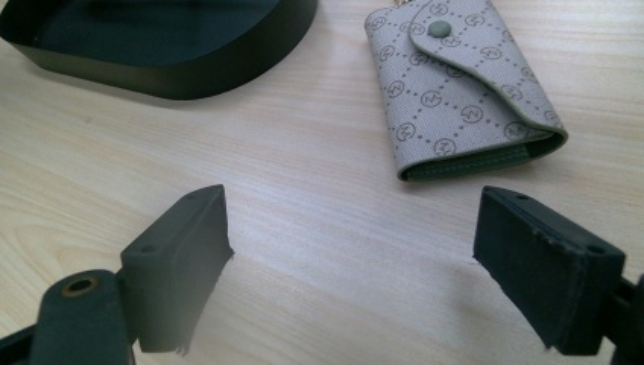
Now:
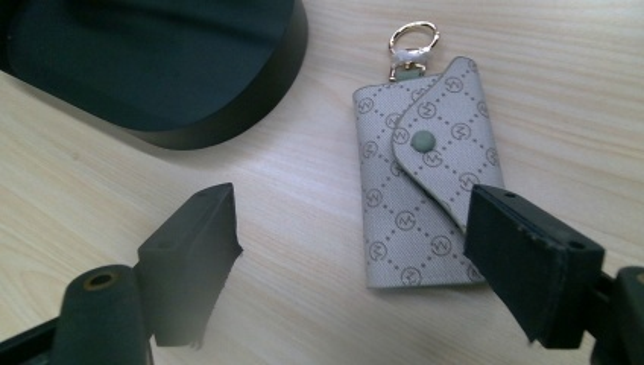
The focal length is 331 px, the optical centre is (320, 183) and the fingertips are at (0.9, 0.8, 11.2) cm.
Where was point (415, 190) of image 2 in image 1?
[437, 72]
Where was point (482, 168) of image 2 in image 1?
[501, 43]
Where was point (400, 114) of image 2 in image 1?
[413, 18]
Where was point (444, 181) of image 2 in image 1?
[465, 55]
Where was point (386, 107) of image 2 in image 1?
[398, 19]
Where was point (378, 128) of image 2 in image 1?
[393, 34]
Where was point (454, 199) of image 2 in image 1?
[479, 65]
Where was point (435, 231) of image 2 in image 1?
[463, 103]
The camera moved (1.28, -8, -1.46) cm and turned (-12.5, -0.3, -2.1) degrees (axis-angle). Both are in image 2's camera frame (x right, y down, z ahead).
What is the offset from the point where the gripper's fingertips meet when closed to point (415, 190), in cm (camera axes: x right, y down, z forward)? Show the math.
In image 1: (437, 72)
Lens distortion: small
With the camera's turn undone = (437, 72) rotated by (12.5, 0.3, 2.1) degrees = (457, -11)
Shift in y = -11 - 190 = -201 px
Pixels from centre = -11 - 183 = -194 px
Depth = (focal length * move down - pixels from centre * move ahead) / shift = (331 * (-8) - (-194) * (-1.46)) / (-201) = (-2648 - 283.24) / (-201) = -2931.24 / (-201) = 14.6 cm
Right of the camera = (x - centre x) * depth / focal length = (415 - 320) * 14.6 / 331 = 4.2 cm
Down from the camera = (y - centre y) * depth / focal length = (190 - 183) * 14.6 / 331 = 0.3 cm
From the fingertips = (right, down, depth) - fingertips = (4.2, 0.3, 14.6) - (0.9, 0.8, 11.2) = (3.3, -0.5, 3.4) cm
Between the fingers? no
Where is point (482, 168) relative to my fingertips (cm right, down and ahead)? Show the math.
In image 1: (501, 43)
Lens distortion: small
With the camera's turn undone = (501, 43) rotated by (12.5, 0.3, 2.1) degrees = (534, -45)
Shift in y = -45 - 168 = -213 px
Pixels from centre = -45 - 183 = -228 px
Depth = (focal length * move down - pixels from centre * move ahead) / shift = (331 * (-8) - (-228) * (-1.46)) / (-213) = (-2648 - 332.88) / (-213) = -2980.88 / (-213) = 14.0 cm
Right of the camera = (x - centre x) * depth / focal length = (482 - 320) * 14.0 / 331 = 6.9 cm
Down from the camera = (y - centre y) * depth / focal length = (168 - 183) * 14.0 / 331 = -0.6 cm
From the fingertips = (right, down, depth) - fingertips = (6.9, -0.6, 14.0) - (0.9, 0.8, 11.2) = (6.0, -1.4, 2.8) cm
Between the fingers? no
